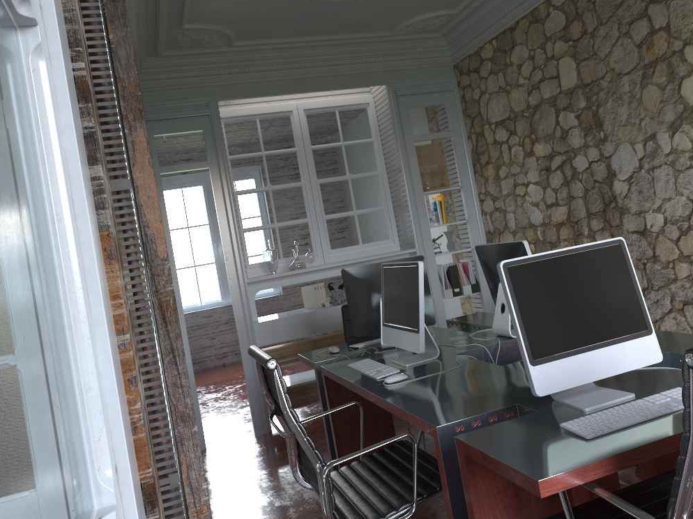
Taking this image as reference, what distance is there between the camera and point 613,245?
6.67 ft

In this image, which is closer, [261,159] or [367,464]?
[367,464]

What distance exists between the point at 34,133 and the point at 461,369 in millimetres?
2381

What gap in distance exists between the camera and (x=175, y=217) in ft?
28.0

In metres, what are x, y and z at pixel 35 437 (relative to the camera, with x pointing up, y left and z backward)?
(-0.09, 0.17, -0.34)

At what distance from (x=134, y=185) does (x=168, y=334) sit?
0.48m

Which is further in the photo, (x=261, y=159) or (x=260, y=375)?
(x=261, y=159)

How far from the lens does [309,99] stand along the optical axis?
216 inches

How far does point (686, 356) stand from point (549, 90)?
3.48 metres

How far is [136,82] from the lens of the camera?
1.94m

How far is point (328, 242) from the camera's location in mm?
5468

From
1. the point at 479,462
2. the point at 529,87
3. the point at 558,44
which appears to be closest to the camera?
the point at 479,462

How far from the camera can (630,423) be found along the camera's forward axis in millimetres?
1699

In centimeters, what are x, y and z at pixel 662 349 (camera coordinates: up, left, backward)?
(-35, -123, -242)

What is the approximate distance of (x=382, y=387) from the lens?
103 inches

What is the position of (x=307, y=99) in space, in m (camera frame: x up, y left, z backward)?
(1.44, 0.35, -5.48)

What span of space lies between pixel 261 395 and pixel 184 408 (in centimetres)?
301

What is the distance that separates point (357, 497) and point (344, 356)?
125 centimetres

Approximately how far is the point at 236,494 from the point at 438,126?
3.84 m

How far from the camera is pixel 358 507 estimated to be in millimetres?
2228

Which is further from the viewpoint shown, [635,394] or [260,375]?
[260,375]

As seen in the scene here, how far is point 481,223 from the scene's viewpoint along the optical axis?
5532mm

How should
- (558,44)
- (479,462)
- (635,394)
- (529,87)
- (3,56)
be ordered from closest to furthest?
1. (3,56)
2. (479,462)
3. (635,394)
4. (558,44)
5. (529,87)
